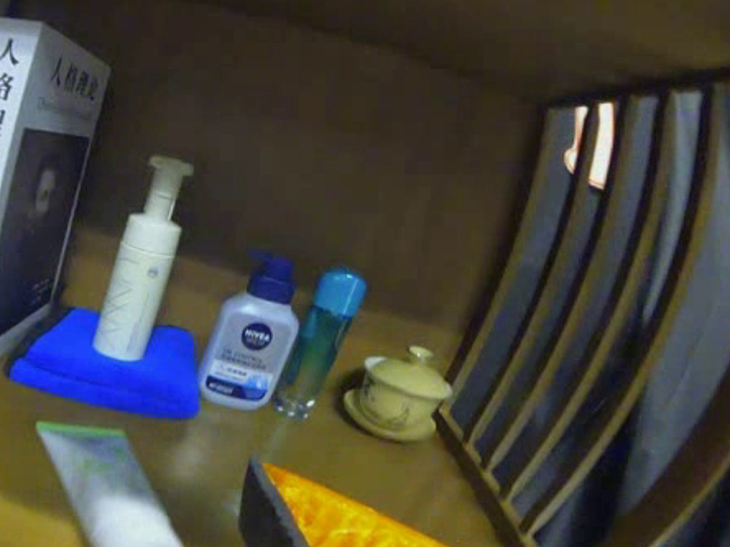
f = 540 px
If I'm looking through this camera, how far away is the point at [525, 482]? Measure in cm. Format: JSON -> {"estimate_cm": 35.4}
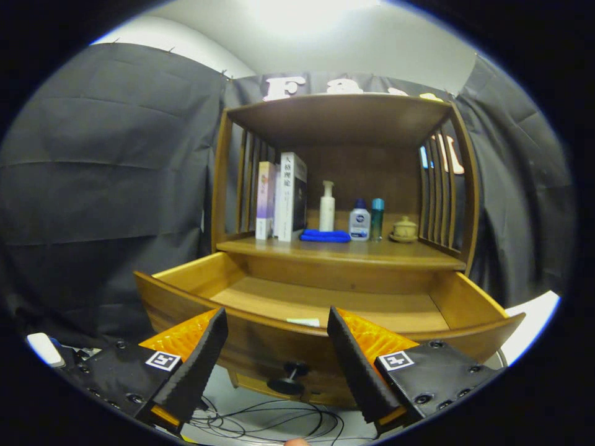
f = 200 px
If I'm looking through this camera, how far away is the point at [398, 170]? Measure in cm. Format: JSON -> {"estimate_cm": 62.2}
